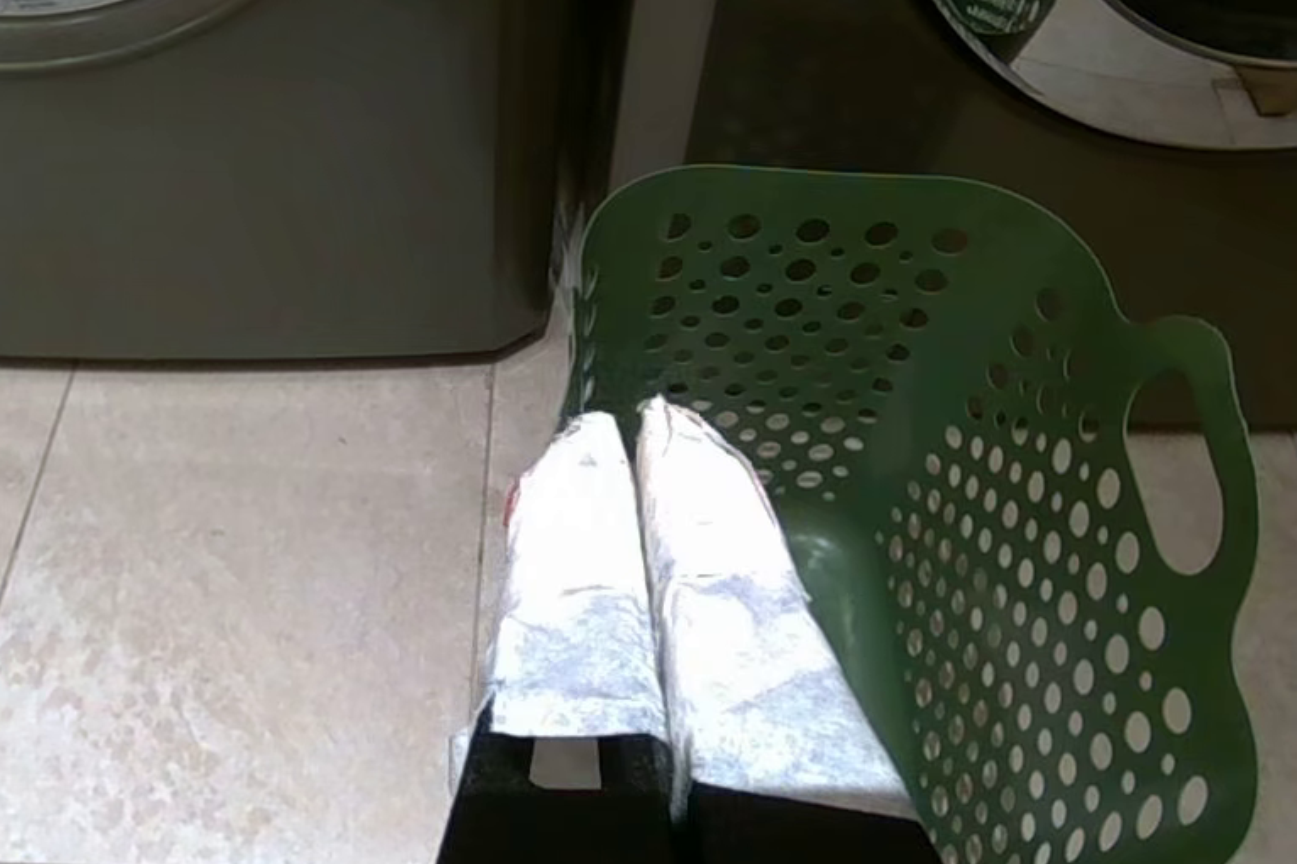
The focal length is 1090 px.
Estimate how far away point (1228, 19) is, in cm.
57.0
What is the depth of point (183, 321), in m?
0.81
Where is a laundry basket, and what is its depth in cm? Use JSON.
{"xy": [871, 312], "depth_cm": 66.1}
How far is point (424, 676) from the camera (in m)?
0.74
